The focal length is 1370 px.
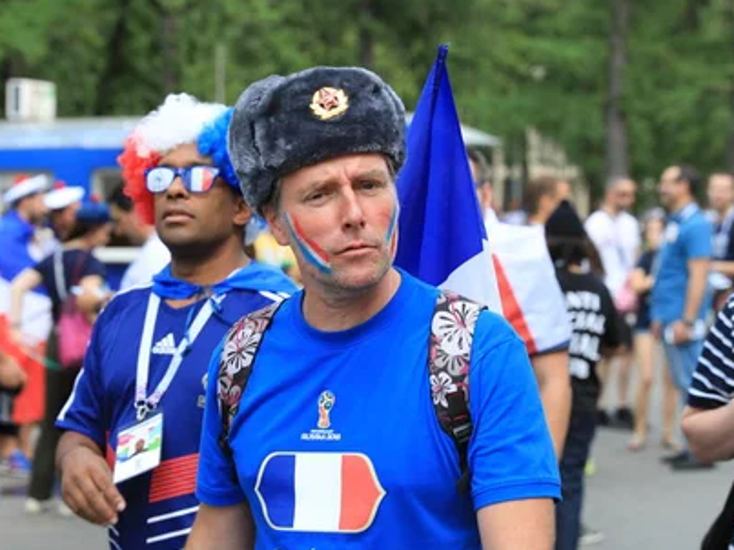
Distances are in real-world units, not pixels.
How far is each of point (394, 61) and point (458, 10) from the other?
156 centimetres

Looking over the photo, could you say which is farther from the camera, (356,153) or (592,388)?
(592,388)

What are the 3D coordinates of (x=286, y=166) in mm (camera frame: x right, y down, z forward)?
(-136, -184, 2327)

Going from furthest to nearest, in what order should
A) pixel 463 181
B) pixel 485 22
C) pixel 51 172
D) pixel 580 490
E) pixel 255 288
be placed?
pixel 485 22 > pixel 51 172 > pixel 580 490 > pixel 255 288 > pixel 463 181

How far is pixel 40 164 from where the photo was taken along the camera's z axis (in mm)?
19953

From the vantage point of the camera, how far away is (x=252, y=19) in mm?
24556

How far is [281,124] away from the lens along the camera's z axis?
231 centimetres

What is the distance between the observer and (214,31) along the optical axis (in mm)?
25071

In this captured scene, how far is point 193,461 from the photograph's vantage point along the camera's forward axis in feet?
11.5

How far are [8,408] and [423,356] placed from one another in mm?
8900

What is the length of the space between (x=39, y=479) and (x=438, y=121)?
6.47 metres

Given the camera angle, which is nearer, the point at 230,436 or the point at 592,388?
the point at 230,436

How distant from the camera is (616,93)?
24654 millimetres

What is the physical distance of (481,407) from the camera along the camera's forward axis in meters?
2.17

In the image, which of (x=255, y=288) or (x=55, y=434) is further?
(x=55, y=434)

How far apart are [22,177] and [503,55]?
9.98 metres

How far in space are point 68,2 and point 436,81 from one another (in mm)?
23752

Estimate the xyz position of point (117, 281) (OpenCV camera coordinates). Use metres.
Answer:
(-2.62, 0.07, 14.35)

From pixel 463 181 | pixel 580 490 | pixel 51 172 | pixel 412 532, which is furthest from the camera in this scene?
pixel 51 172

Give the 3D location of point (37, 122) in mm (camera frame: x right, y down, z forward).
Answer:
(-5094, -2350, 21028)

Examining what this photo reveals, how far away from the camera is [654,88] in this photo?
2538 centimetres

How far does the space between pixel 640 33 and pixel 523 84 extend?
8.23 ft

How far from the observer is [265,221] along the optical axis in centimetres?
257
